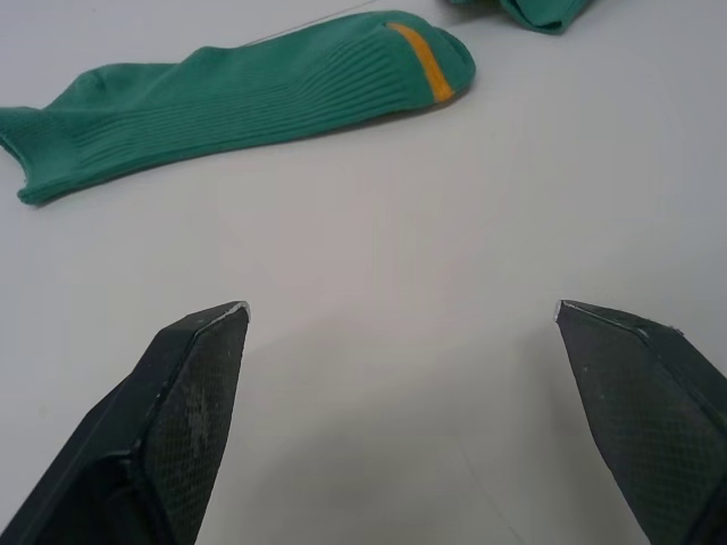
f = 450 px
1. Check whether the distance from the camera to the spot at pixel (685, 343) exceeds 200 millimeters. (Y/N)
N
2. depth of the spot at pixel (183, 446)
Roughly 65 millimeters from the viewpoint.
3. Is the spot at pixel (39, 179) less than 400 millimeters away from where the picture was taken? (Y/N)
Y
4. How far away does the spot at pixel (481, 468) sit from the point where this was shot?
It's 110 millimeters away.
